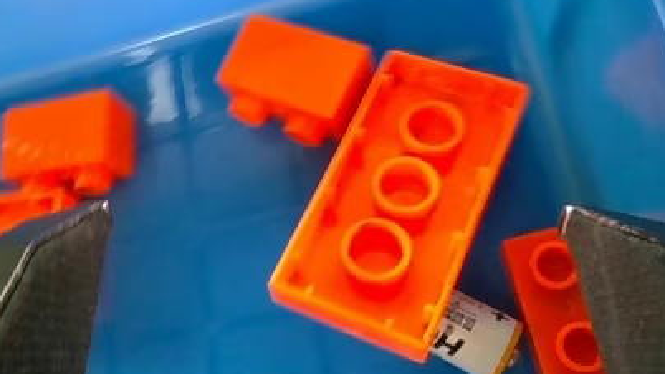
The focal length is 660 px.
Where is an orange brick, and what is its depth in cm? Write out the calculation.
Position in the image: (288, 71)
Endpoints: (279, 117), (309, 30)
Apparent size = sqrt((309 - 279)^2 + (117 - 30)^2) = 92 px
Physical size: about 2.2 cm
Distance from the camera = focal length * physical size / apparent size = 660 * 2.2 / 92 = 15.8 cm
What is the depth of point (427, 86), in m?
0.139
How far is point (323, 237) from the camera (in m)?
0.132
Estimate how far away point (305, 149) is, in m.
0.162
